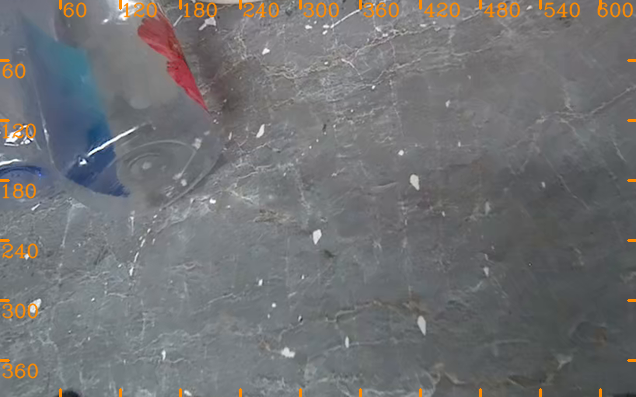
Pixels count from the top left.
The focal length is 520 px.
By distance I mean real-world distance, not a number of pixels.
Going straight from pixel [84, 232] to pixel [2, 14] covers 0.121 m.
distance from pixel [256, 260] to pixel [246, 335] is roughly 0.030 m
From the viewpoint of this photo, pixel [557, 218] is 0.209 m away.
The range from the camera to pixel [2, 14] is 0.287 m.
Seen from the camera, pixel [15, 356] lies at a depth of 0.285 m.
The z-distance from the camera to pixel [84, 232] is 0.291 m.
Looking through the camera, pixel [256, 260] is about 0.252 m away.
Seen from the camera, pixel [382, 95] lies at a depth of 0.250 m.
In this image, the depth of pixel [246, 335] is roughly 0.244 m.
